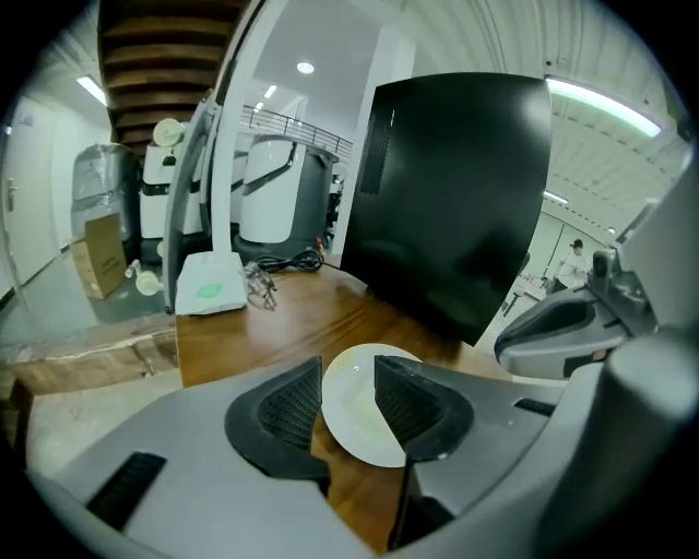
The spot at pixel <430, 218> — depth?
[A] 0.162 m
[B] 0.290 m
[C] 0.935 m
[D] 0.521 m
B
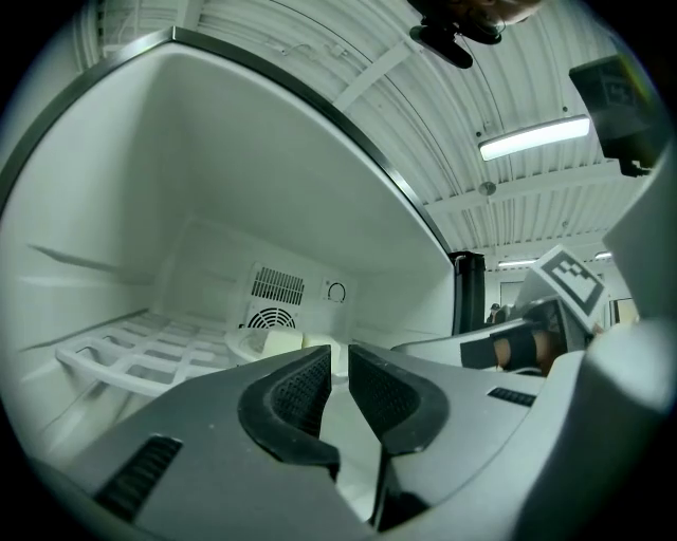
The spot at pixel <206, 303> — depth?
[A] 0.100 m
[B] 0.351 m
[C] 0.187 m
C
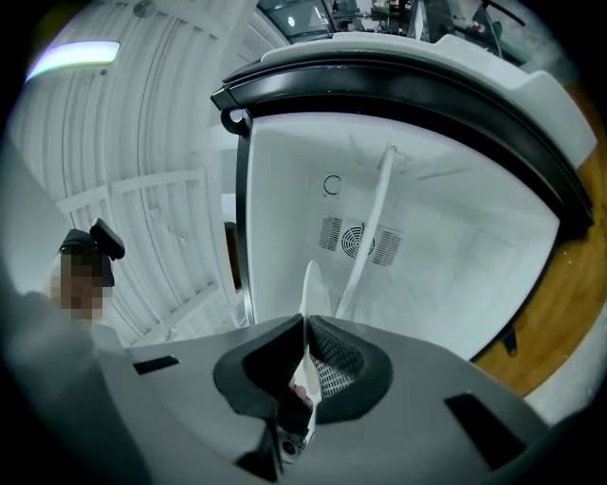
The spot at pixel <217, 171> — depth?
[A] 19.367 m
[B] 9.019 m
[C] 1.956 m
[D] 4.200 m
C
